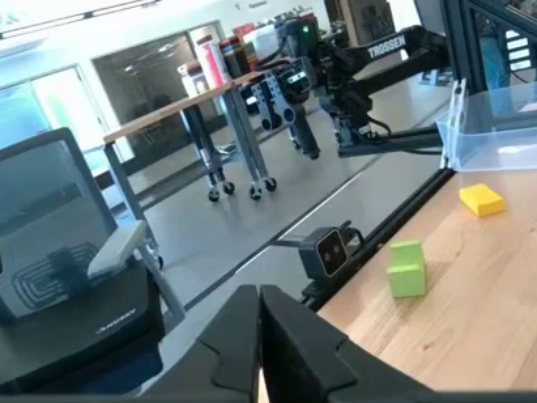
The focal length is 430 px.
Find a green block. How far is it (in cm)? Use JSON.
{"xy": [405, 275], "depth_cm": 41.3}
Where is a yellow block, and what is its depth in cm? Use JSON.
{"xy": [484, 202], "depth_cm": 49.6}
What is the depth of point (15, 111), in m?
3.483
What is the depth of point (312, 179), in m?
3.527
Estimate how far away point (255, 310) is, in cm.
8.8
